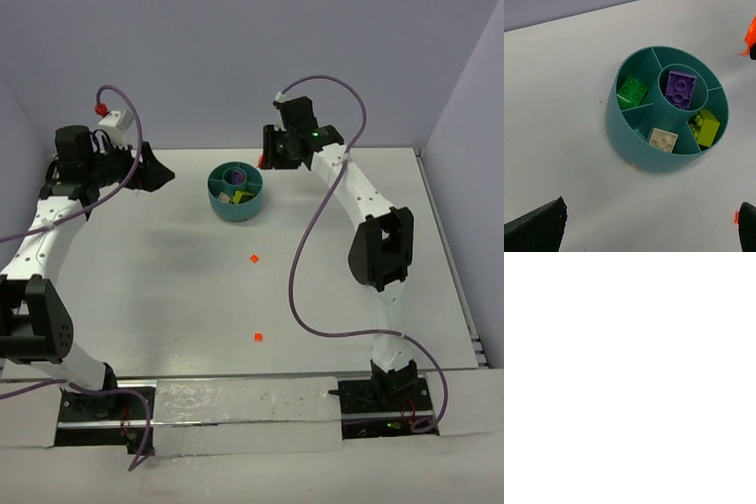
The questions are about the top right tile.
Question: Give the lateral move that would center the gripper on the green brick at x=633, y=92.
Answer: 0.03 m to the left

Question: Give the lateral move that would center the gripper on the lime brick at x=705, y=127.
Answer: 0.05 m to the right

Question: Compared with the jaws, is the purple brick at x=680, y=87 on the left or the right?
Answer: Right

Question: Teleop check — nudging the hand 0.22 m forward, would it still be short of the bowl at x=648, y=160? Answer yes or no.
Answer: No

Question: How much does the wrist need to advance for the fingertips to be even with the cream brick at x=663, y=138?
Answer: 0.18 m

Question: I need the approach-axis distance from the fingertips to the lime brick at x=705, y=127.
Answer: 0.18 m

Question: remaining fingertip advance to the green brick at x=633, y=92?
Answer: 0.25 m

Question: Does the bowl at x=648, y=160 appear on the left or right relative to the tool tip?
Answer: Left

